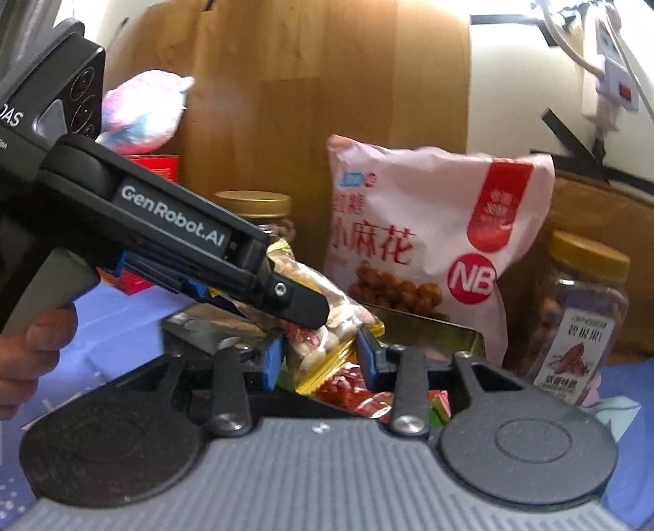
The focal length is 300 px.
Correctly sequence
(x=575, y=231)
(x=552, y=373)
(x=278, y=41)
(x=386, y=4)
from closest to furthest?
(x=552, y=373) → (x=575, y=231) → (x=386, y=4) → (x=278, y=41)

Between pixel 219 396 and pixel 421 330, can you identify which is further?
pixel 421 330

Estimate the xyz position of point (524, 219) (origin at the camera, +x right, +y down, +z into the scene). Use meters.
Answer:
(0.183, -0.039, 0.227)

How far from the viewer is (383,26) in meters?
0.275

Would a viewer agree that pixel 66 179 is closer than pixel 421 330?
Yes

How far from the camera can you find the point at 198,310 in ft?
0.691

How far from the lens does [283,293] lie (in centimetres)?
12.5

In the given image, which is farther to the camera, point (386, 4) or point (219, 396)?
point (386, 4)

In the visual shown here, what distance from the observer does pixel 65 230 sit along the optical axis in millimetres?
86

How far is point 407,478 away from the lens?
1.60 inches

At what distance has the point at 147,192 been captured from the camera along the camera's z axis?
77 millimetres

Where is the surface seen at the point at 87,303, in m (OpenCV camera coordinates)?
(-0.319, 0.056, 0.324)

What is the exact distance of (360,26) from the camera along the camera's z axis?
28.4 centimetres

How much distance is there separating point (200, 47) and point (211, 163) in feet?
0.695

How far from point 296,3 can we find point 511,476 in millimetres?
475

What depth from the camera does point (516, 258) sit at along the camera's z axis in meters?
0.226

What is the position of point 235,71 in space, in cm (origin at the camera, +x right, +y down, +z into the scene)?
(-12.4, -28.0, 36.9)

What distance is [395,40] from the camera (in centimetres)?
27.7

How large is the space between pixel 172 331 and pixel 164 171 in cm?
31.3

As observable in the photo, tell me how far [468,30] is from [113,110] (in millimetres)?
459

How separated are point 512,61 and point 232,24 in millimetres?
397

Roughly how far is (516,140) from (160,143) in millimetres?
473

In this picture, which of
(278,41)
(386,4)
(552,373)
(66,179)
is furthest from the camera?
(278,41)
